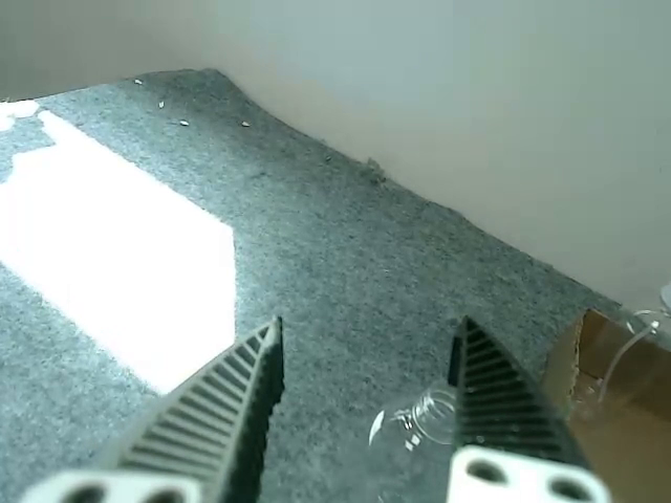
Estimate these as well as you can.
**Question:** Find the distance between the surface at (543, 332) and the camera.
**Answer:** 40.4cm.

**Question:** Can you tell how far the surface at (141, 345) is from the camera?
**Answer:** 29.0cm.

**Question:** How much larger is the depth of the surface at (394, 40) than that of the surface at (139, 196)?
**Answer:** 7.1cm.

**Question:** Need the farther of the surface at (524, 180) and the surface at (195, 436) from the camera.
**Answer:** The surface at (524, 180).

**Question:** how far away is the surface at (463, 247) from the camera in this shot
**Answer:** 47.0cm.

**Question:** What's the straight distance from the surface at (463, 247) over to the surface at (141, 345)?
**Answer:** 31.2cm.

